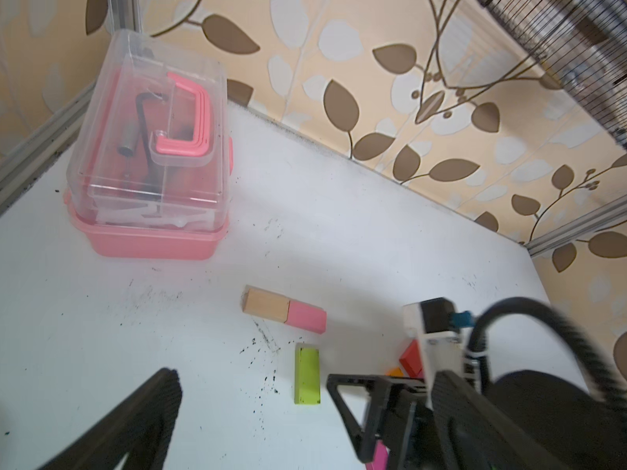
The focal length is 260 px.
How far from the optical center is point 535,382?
168mm

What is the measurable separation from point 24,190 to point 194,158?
0.233 meters

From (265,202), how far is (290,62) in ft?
0.917

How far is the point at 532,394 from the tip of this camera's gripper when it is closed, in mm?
156

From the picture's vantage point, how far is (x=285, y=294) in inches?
15.37

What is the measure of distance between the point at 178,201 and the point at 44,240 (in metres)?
0.173

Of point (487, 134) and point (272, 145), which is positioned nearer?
point (272, 145)

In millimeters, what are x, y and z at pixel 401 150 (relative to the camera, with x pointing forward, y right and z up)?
(645, 215, 193)

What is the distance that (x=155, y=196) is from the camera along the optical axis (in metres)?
0.261

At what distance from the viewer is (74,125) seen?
0.408 m

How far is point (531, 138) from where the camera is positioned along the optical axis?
59.9cm

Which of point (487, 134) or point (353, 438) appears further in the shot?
point (487, 134)

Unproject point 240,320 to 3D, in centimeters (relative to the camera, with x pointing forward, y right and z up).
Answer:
(34.4, -9.7, -10.6)

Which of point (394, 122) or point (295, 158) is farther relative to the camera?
point (394, 122)

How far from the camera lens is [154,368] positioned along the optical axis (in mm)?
280

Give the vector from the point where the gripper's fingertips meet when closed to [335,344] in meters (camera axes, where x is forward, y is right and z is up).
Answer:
(0.291, 0.034, -0.100)

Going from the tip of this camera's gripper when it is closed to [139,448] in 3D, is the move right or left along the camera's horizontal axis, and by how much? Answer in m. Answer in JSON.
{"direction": "left", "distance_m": 0.050}

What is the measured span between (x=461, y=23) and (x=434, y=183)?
0.337 meters

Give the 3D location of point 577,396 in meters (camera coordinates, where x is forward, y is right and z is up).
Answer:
(0.153, 0.151, -0.086)

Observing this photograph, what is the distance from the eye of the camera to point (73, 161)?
232mm

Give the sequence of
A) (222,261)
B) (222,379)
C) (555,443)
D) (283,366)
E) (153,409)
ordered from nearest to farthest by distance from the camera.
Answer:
(153,409), (555,443), (222,379), (283,366), (222,261)

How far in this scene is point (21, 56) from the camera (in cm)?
33.0

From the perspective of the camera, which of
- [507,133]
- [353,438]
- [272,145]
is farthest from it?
[507,133]

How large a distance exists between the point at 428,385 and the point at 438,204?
574 millimetres

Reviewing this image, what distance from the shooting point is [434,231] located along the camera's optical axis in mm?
650

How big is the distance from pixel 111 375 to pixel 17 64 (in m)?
0.388

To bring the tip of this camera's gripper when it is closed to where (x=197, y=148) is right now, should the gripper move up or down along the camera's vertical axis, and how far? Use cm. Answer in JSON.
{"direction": "up", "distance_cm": 14.3}
